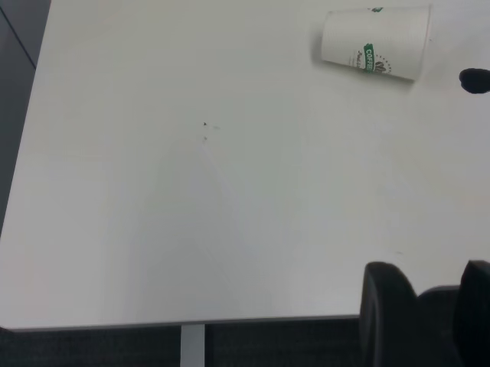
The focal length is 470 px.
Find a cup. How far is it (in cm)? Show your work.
Location: (375, 42)
Edges: (324, 25), (425, 44)
Span in pixels = sqrt((425 - 324)^2 + (44 - 25)^2) = 103 px
Actual span: about 11.8 cm
Distance from the camera = focal length * actual span / span in pixels = 470 * 11.8 / 103 = 53.8 cm
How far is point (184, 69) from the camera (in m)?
0.597
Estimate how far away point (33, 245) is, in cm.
49.1
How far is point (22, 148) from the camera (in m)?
0.545
